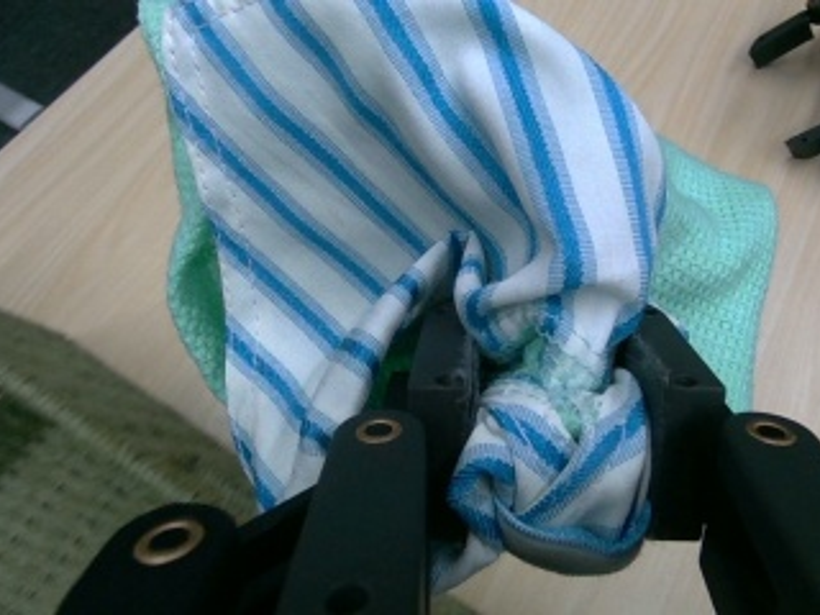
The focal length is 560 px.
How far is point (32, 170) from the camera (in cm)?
36.7
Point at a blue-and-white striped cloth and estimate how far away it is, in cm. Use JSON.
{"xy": [426, 155], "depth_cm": 8.8}
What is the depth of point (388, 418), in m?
0.07
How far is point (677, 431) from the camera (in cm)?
7.7
